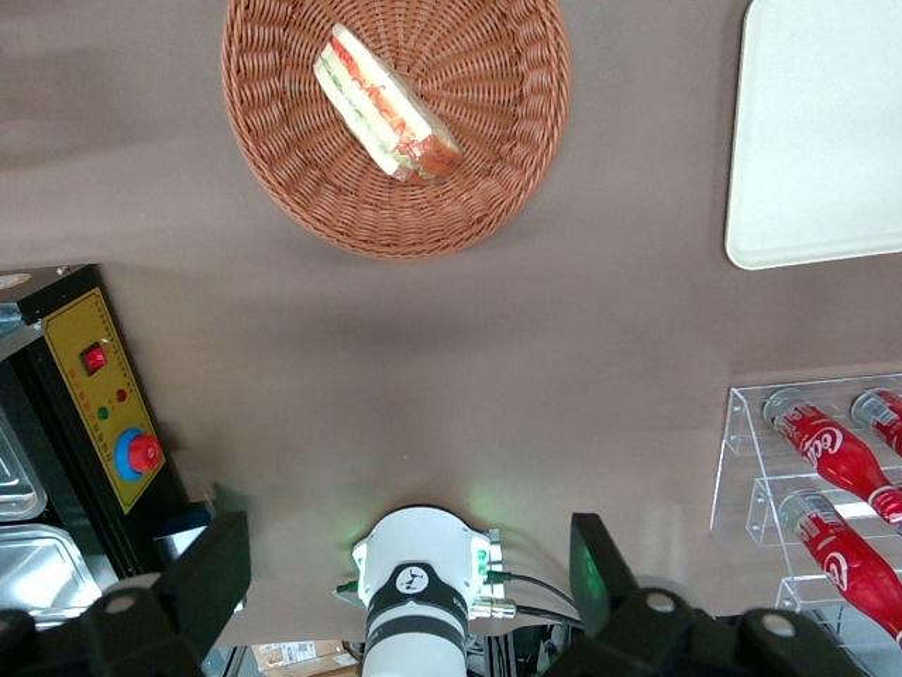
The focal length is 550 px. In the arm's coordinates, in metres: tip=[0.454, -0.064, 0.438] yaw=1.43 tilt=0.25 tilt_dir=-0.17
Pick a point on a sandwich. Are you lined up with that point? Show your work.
Sandwich: pixel (402, 134)
Spot straight below the gripper: (442, 232)
Gap right in the image ≈ -0.027 m
Gap up in the image ≈ 0.091 m
Image right, in the arm's axes = (cos(yaw), sin(yaw)) = (cos(1.43), sin(1.43)) = (0.140, 0.990)
Image up, in the arm's axes = (-sin(yaw), cos(yaw)) = (-0.990, 0.140)
Move = gap right · image right + gap up · image up = -0.027 · (0.140, 0.990) + 0.091 · (-0.990, 0.140) = (-0.094, -0.014) m
Target = tip + move = (0.454, -0.064) + (-0.094, -0.014) = (0.360, -0.078) m
Length of the move = √((-0.094)² + (-0.014)²) = 0.095 m
Lined up (within 0.02 m)? 0.095 ≥ 0.02, so no
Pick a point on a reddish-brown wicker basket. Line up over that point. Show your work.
Reddish-brown wicker basket: pixel (486, 62)
Spot straight below the gripper: (442, 232)
Gap right in the image ≈ 0.041 m
Gap up in the image ≈ 0.146 m
Image right, in the arm's axes = (cos(yaw), sin(yaw)) = (cos(1.43), sin(1.43)) = (0.140, 0.990)
Image up, in the arm's axes = (-sin(yaw), cos(yaw)) = (-0.990, 0.140)
Move = gap right · image right + gap up · image up = 0.041 · (0.140, 0.990) + 0.146 · (-0.990, 0.140) = (-0.139, 0.061) m
Target = tip + move = (0.454, -0.064) + (-0.139, 0.061) = (0.315, -0.003) m
Length of the move = √((-0.139)² + 0.061²) = 0.152 m
Lined up before the move (within 0.02 m)? 0.152 ≥ 0.02, so no
